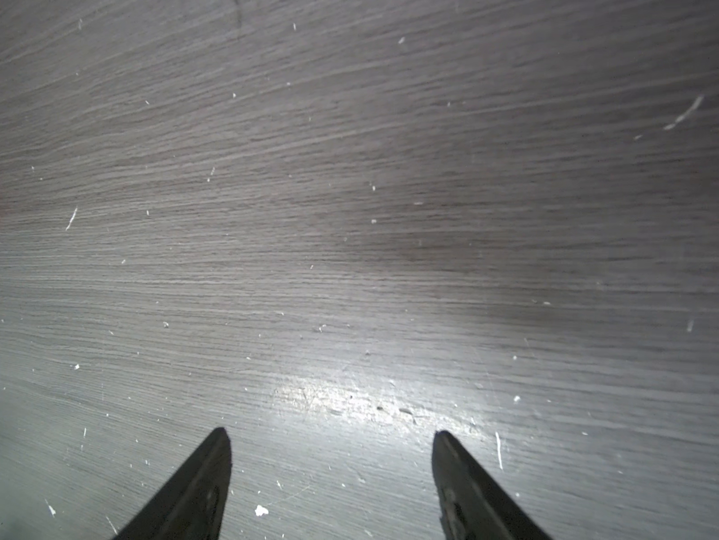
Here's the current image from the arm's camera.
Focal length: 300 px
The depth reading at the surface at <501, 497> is 7 centimetres.
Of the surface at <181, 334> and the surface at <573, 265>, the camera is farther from the surface at <181, 334>.
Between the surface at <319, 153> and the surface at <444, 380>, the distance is 12 centimetres.
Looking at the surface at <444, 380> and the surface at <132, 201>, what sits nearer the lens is the surface at <444, 380>.
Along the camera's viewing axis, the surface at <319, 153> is 15 centimetres out.
